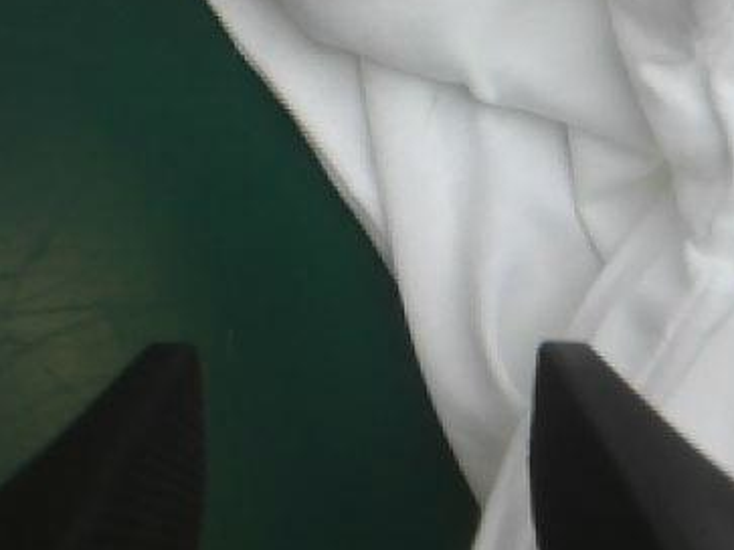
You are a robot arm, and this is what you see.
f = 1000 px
Q1. distance camera the point at (650,67)
Tell me briefly.
A1. 17.1 centimeters from the camera.

Q2. How far off is the point at (710,45) from whoever took this picture? Answer in a sentence.
A2. The depth is 16.3 centimeters.

Q3. How far apart are the point at (664,144) and the T-shirt @ (635,19) in real space, point to point? Tell me briefly.
A3. ~2.3 centimeters

Q4. How far does the point at (664,144) lie from the point of view of this shot? Tell me briefly.
A4. 17.6 centimeters from the camera.

